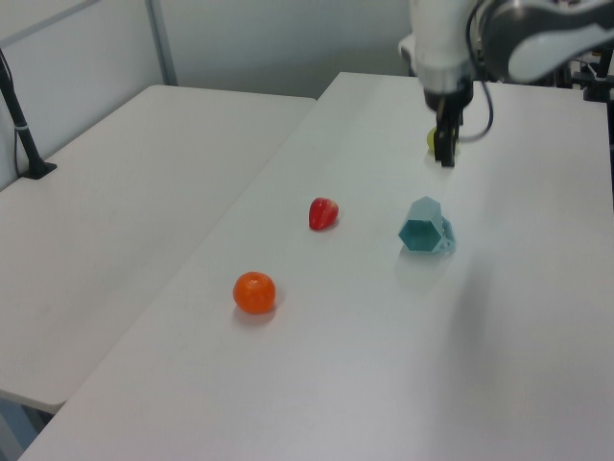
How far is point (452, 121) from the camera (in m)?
0.92
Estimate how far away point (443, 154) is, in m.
0.94
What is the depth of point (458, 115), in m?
0.93
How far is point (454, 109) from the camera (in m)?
0.89
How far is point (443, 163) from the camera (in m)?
0.98
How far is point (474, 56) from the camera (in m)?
0.83
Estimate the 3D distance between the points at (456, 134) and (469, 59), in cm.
14.9
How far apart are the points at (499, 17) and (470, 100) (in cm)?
19.4
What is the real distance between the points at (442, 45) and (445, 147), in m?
0.18
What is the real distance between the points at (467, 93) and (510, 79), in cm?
14.4
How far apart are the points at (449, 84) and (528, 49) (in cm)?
16.0
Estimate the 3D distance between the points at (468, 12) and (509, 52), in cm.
9.2
